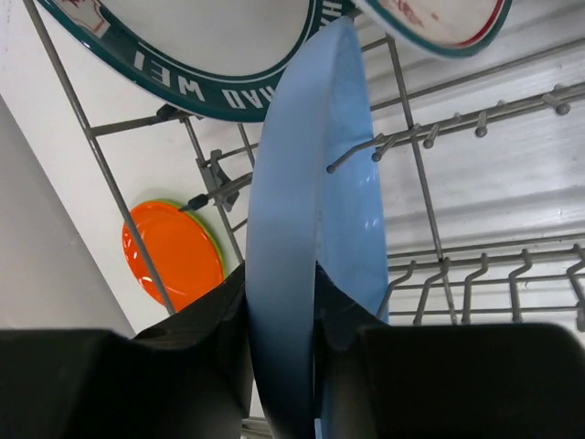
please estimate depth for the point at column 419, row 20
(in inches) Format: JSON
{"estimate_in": 4.9}

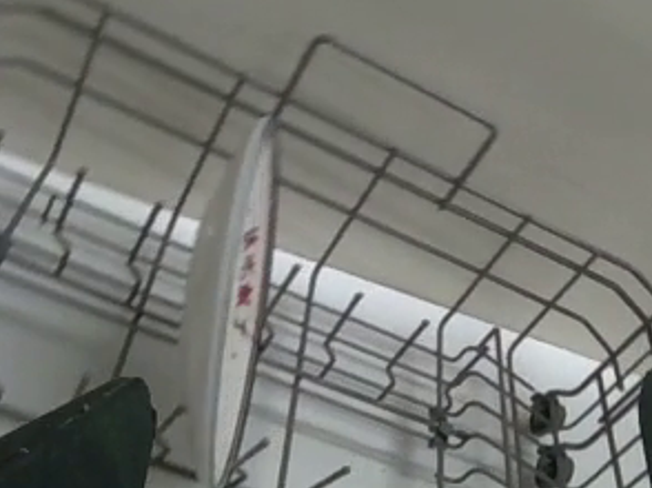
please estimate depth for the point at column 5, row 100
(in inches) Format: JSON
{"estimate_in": 24.5}

